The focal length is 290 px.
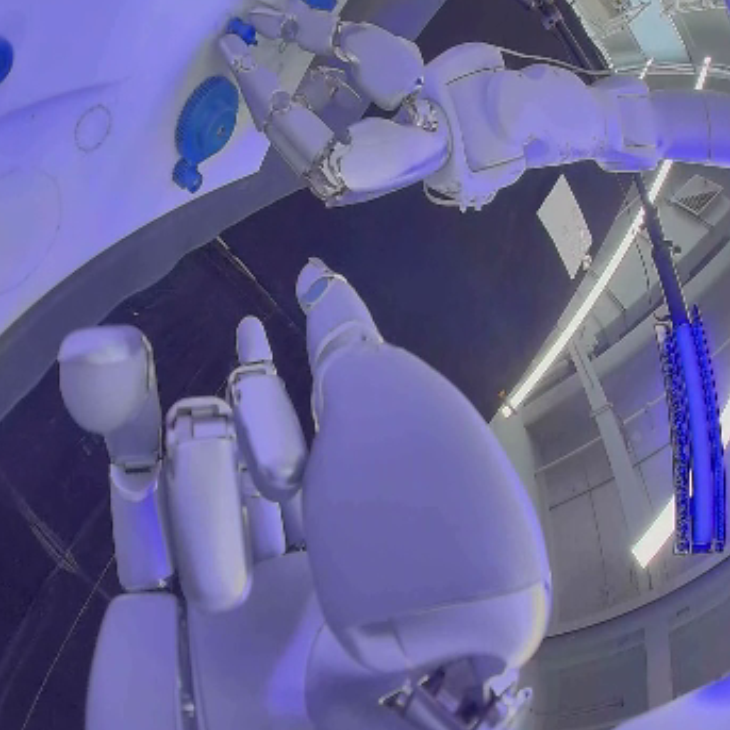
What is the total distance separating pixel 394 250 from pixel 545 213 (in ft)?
1.969

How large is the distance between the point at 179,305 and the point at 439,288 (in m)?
0.851

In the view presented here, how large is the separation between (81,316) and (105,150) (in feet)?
0.404

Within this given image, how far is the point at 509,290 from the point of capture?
3.252 feet

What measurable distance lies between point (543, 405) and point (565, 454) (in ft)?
1.479

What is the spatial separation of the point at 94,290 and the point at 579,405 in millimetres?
2922

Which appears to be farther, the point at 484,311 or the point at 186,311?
the point at 484,311

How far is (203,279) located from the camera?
81.7cm

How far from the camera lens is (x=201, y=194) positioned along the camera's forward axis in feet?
0.810

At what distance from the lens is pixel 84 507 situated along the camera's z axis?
15.74 inches

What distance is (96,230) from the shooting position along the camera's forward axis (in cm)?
13.6

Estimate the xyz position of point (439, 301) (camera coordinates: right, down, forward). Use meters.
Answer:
(0.268, -0.183, 1.010)

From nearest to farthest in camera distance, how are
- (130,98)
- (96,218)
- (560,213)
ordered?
(130,98), (96,218), (560,213)

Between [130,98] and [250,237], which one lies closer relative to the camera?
[130,98]

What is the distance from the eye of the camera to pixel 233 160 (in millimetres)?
261

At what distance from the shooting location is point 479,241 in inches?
37.12

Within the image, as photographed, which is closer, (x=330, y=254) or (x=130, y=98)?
(x=130, y=98)

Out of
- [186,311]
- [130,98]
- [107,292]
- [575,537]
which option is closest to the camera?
[130,98]

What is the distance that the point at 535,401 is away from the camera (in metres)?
2.651

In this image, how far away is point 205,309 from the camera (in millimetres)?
791

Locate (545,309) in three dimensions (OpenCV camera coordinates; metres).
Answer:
(0.717, -0.177, 1.015)

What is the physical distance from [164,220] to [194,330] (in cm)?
60.9

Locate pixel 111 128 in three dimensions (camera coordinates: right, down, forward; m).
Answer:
(-0.140, -0.112, 0.102)
